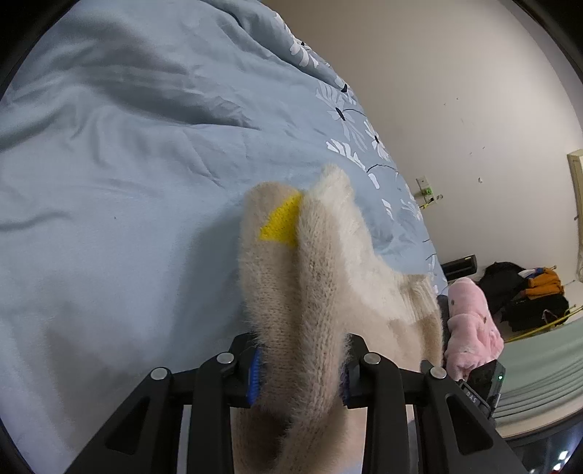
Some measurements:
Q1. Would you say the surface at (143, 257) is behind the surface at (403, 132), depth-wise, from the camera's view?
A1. No

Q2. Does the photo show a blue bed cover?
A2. Yes

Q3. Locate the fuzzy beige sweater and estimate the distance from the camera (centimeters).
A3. (313, 277), 9.3 cm

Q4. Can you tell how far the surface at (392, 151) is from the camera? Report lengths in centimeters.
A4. 151.9 cm

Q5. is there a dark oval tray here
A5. No

